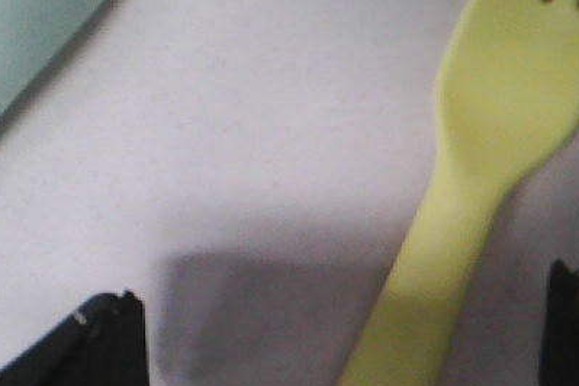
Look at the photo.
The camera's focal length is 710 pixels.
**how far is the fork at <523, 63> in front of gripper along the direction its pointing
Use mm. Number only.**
24

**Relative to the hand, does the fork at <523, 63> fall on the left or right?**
right

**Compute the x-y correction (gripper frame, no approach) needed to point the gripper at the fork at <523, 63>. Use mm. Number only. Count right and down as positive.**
31, -40

